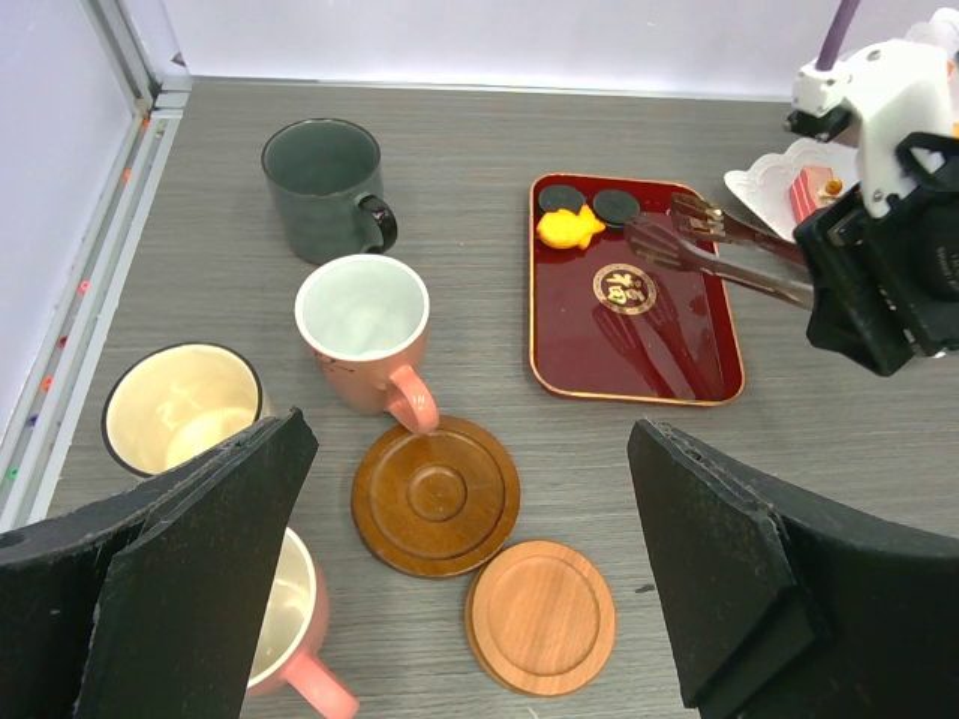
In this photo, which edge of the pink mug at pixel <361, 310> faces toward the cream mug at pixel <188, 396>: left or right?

left

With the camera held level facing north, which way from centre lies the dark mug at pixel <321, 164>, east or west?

west

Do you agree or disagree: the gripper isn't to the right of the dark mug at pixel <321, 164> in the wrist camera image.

disagree

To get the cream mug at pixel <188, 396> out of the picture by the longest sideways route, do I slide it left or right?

right

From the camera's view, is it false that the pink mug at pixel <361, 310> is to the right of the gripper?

yes

